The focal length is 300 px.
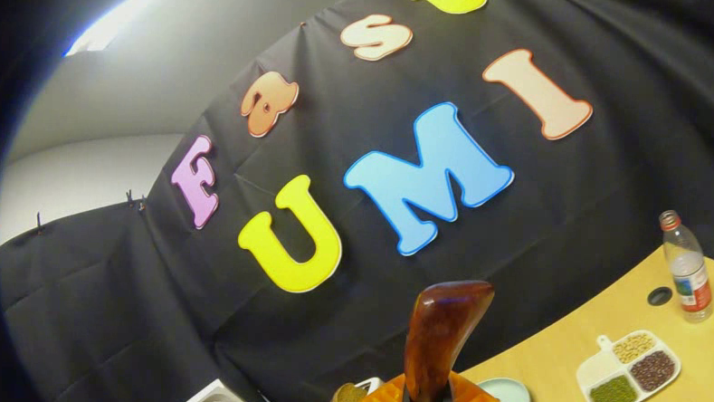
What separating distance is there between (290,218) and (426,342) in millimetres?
788

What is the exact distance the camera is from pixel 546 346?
45.9 centimetres

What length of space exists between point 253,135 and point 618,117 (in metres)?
1.05

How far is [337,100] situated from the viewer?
804 millimetres

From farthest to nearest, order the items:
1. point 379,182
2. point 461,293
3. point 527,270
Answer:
point 379,182
point 527,270
point 461,293

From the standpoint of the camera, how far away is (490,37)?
0.64 metres

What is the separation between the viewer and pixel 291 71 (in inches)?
34.37

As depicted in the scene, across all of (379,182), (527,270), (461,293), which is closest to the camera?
(461,293)

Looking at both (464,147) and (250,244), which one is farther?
(250,244)

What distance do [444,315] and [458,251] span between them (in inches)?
25.15

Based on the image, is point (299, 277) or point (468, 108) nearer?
point (468, 108)

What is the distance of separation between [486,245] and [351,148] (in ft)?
1.49

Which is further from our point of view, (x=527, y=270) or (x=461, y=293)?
(x=527, y=270)

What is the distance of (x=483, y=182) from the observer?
2.134ft

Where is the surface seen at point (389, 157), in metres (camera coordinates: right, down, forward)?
(0.079, -0.129, 0.740)

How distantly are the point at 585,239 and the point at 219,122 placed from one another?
47.72 inches

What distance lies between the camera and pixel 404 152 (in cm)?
72.8

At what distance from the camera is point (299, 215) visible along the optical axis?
82.8 centimetres

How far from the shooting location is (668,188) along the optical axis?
1.379ft

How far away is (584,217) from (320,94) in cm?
81.4

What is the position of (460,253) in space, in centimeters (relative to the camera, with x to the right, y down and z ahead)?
(25.1, 14.2, 66.7)

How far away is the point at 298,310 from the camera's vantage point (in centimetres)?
82.8

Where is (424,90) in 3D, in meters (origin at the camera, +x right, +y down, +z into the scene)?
(0.159, -0.337, 0.710)
